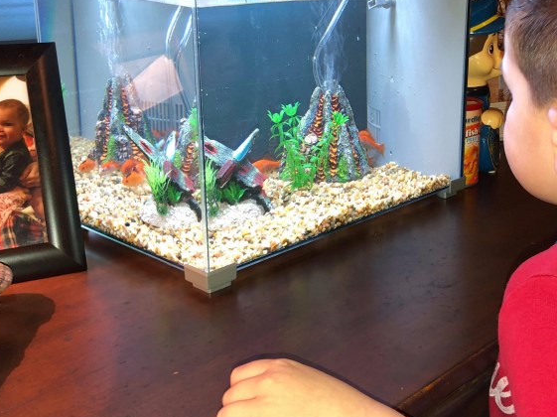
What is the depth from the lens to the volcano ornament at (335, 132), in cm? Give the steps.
Edges: (316, 86), (348, 181)
Real size across the line of sight ≈ 15.4 cm
Size in pixels = √((348 − 316)² + (181 − 86)²) = 100 px
Focal length ≈ 710 px
Depth = focal length × real size / size in pixels = 710 × 15.4 / 100 = 109.3 cm
